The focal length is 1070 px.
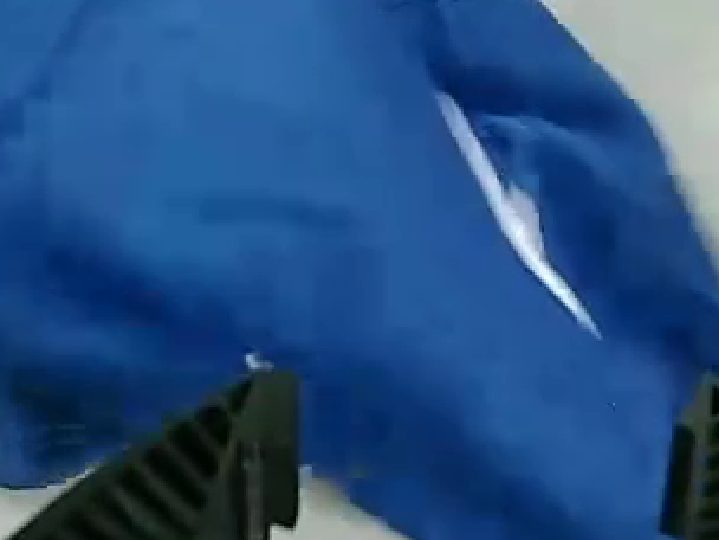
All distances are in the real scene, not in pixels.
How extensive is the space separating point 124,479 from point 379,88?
5.91 inches

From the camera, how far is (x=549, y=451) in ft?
0.801

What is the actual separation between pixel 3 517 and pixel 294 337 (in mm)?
103

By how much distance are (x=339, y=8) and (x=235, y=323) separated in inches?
2.97

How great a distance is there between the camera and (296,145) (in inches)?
9.42

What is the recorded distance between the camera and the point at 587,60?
9.61 inches

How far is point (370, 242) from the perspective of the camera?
9.44 inches

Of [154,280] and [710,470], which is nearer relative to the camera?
[710,470]

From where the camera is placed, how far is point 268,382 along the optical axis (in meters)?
0.127

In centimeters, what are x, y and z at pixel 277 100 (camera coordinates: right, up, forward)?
(-1.8, 3.8, 23.9)

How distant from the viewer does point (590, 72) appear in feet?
0.797

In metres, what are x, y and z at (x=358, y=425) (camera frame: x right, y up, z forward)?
(0.000, -0.037, 0.252)

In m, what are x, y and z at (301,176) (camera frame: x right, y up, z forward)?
(-0.013, 0.021, 0.239)

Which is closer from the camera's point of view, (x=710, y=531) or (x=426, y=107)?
(x=710, y=531)

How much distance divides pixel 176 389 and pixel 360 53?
0.090 meters

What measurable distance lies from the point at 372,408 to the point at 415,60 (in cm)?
8.2

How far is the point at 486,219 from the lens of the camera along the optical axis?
0.822 ft

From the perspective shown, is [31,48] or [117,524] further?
[31,48]

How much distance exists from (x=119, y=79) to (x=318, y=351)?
0.076 m

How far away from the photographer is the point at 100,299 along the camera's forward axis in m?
0.249

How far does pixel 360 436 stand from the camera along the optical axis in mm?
255
